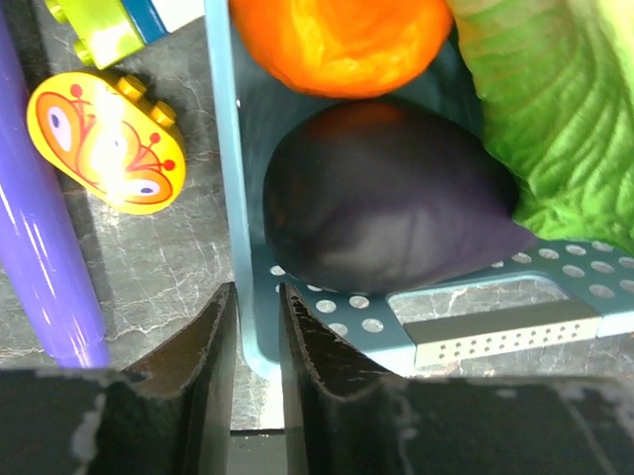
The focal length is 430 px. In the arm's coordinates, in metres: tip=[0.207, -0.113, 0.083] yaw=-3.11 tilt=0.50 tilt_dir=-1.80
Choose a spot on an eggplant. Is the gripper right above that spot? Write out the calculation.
Eggplant: pixel (391, 195)
Where the gripper would land: (257, 292)
Error right in the image ≈ 0.048 m
Error up in the image ≈ 0.030 m
Image right, in the arm's axes = (cos(yaw), sin(yaw)) = (cos(-3.11), sin(-3.11)) = (-1.000, -0.032)
Image up, in the arm's axes = (-sin(yaw), cos(yaw)) = (0.032, -1.000)
Move = error right * image right + error up * image up = 0.048 * (-1.000, -0.032) + 0.030 * (0.032, -1.000) = (-0.047, -0.032) m
New position = tip + move = (0.207, -0.113) + (-0.047, -0.032) = (0.160, -0.145) m
Distance to move = sqrt((-0.047)^2 + (-0.032)^2) = 0.057 m
Lined up (within 0.02 m)? 0.057 >= 0.02, so no
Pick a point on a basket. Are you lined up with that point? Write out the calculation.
Basket: pixel (579, 292)
Where the gripper would land: (257, 292)
Error right in the image ≈ 0.140 m
Error up in the image ≈ -0.017 m
Image right, in the arm's axes = (cos(yaw), sin(yaw)) = (cos(-3.11), sin(-3.11)) = (-1.000, -0.032)
Image up, in the arm's axes = (-sin(yaw), cos(yaw)) = (0.032, -1.000)
Move = error right * image right + error up * image up = 0.140 * (-1.000, -0.032) + (-0.017) * (0.032, -1.000) = (-0.141, 0.013) m
New position = tip + move = (0.207, -0.113) + (-0.141, 0.013) = (0.066, -0.100) m
Distance to move = sqrt((-0.141)^2 + 0.013^2) = 0.142 m
Lined up (within 0.02 m)? 0.142 >= 0.02, so no
